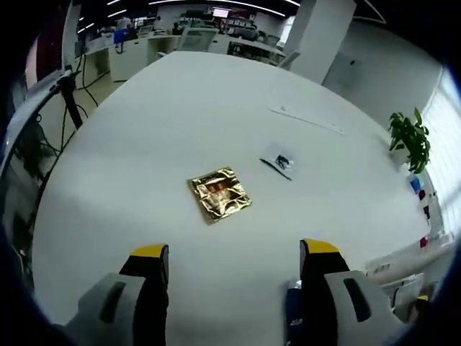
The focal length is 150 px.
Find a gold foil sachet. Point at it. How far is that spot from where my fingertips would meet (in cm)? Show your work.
Where the fingertips would meet: at (230, 231), depth ≈ 12.4 cm
Gold foil sachet: at (219, 195), depth ≈ 18.8 cm
Forward = object depth − fingertip depth = 18.8 − 12.4 = 6.4 cm
Right of the fingertips ≈ -1.5 cm
Down from the fingertips ≈ -2.2 cm
Total distance = √(forward² + right² + down²) = √(6.4² + (-1.5)² + (-2.2)²) = 6.9 cm
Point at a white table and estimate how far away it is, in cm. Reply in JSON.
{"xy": [145, 130], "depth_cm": 22.9}
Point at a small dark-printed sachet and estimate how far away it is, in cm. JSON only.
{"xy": [279, 163], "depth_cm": 24.1}
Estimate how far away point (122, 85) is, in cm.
32.1
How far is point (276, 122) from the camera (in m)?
0.317
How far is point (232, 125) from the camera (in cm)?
27.7
